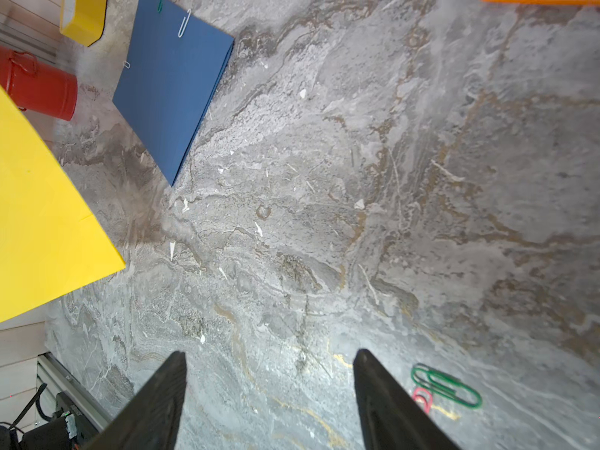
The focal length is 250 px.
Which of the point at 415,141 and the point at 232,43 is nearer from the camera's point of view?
the point at 415,141

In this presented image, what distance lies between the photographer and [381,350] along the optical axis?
142 millimetres

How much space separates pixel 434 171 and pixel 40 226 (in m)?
0.28

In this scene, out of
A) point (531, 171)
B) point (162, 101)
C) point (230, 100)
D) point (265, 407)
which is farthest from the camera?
point (162, 101)

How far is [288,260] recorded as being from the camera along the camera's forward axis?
16.2cm

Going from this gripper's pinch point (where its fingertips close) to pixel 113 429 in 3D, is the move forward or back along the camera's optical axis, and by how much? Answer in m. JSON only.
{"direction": "back", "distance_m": 0.038}

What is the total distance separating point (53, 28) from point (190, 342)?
0.68m

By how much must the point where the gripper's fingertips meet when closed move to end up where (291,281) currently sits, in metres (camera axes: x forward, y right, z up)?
(0.065, 0.004, 0.016)

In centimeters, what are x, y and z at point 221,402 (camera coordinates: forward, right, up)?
(20.1, -6.5, -13.6)

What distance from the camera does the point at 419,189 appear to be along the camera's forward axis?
13.7 cm

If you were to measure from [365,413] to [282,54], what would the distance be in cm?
18.6

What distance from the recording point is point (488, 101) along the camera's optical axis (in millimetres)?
122

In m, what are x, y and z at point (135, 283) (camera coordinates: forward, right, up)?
(0.295, -0.208, -0.068)

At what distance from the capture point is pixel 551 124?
113 mm

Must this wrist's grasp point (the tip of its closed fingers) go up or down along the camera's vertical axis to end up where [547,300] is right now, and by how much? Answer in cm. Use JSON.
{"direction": "up", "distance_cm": 2.1}

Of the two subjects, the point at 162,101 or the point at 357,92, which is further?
the point at 162,101

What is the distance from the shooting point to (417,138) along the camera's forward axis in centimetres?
13.7

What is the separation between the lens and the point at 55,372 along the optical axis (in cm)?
45.2

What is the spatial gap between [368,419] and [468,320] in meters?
0.07

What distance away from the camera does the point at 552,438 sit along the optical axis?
0.370 ft

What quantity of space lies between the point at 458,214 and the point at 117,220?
0.38m

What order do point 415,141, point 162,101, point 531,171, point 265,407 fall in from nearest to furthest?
point 531,171 < point 415,141 < point 265,407 < point 162,101

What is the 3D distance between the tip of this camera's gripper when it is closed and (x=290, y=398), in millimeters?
82

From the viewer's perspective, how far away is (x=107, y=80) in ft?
1.16

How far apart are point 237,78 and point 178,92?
0.304ft

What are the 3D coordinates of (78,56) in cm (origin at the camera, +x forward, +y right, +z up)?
(43.1, -42.5, 30.2)

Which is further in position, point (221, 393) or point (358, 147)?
point (221, 393)
